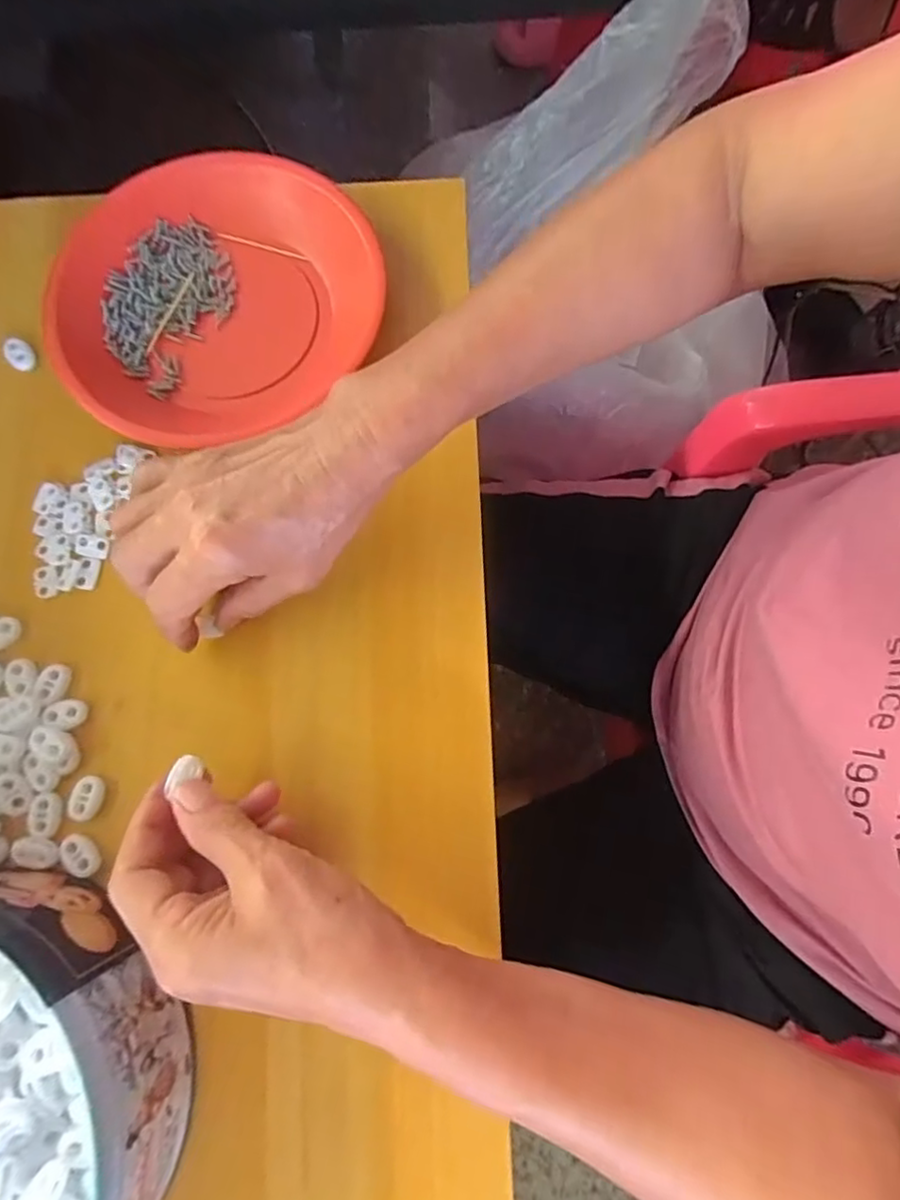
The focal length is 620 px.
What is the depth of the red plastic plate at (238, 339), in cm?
37.7
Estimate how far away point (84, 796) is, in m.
0.314
